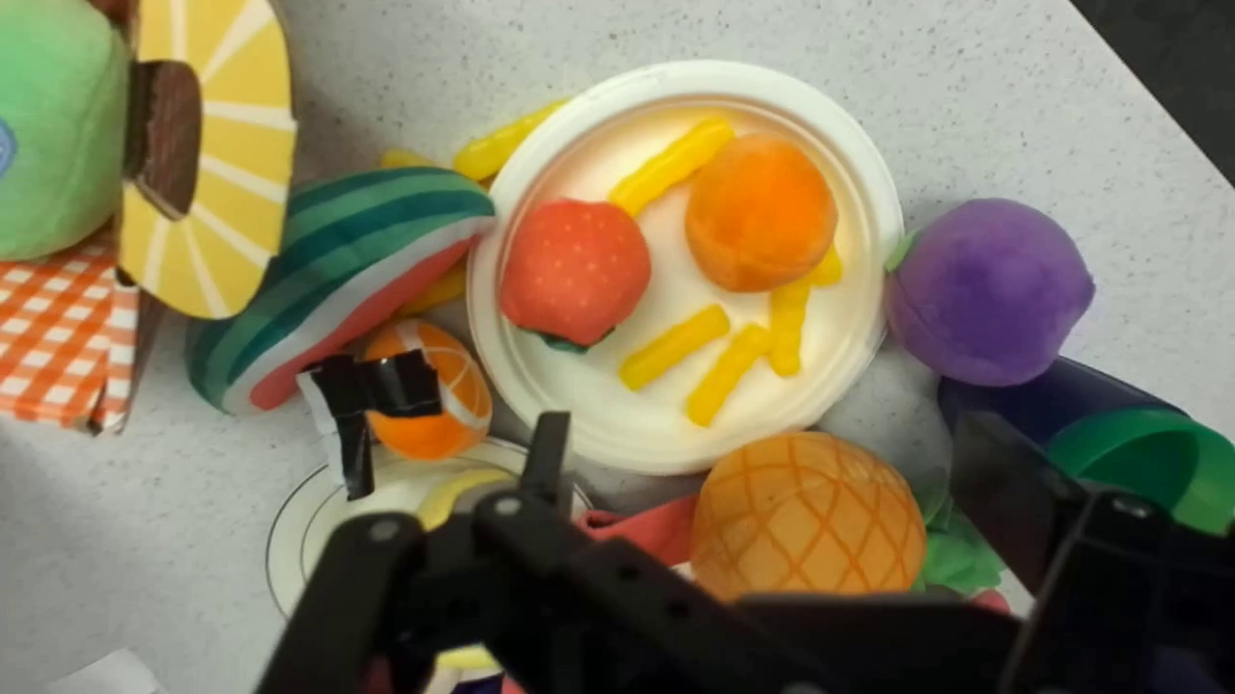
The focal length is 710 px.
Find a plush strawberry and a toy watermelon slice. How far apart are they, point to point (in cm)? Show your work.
Plush strawberry: at (576, 270), depth ≈ 24.2 cm
Toy watermelon slice: at (343, 275), depth ≈ 22.0 cm
Offset across the image ≈ 7.1 cm
Depth offset = 24.2 - 22.0 = 2.2 cm
Straight-line distance = √(offset across the image² + depth offset²) = √(7.1² + 2.2²) = 7.4 cm
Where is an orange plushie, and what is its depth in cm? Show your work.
Pixel: (762, 212)
Opposite edges: (694, 259), (820, 173)
Apparent size = √((820 - 694)² + (259 - 173)²) = 153 px
Real size ≈ 5.3 cm
Distance from the camera = focal length · real size / apparent size = 710 · 5.3 / 153 = 24.6 cm
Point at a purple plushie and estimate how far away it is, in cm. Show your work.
Pixel: (989, 291)
Opposite edges: (937, 372), (1041, 212)
Apparent size = √((1041 - 937)² + (372 - 212)²) = 191 px
Real size ≈ 6.7 cm
Distance from the camera = focal length · real size / apparent size = 710 · 6.7 / 191 = 24.9 cm
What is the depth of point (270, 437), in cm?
31.2
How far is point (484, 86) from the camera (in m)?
0.26
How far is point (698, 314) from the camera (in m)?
0.30
